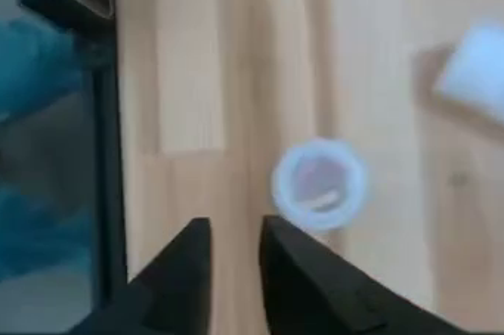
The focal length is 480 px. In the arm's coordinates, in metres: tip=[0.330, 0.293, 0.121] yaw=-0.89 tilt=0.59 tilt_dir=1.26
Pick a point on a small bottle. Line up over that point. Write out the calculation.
Small bottle: pixel (318, 183)
Going straight down, the gripper lands at: (304, 226)
Offset right in the picture ≈ 0.012 m
Offset up in the picture ≈ 0.017 m
Picture right, in the arm's axes = (cos(yaw), sin(yaw)) = (cos(-0.89), sin(-0.89)) = (0.629, -0.777)
Picture up, in the arm's axes = (-sin(yaw), cos(yaw)) = (0.777, 0.629)
Move = offset right × picture right + offset up × picture up = 0.012 × (0.629, -0.777) + 0.017 × (0.777, 0.629) = (0.021, 0.001) m
New position = tip + move = (0.330, 0.293) + (0.021, 0.001) = (0.351, 0.294) m
Distance to move = √(0.021² + 0.001²) = 0.021 m
Lined up before the move (within 0.02 m)? 0.021 ≥ 0.02, so no
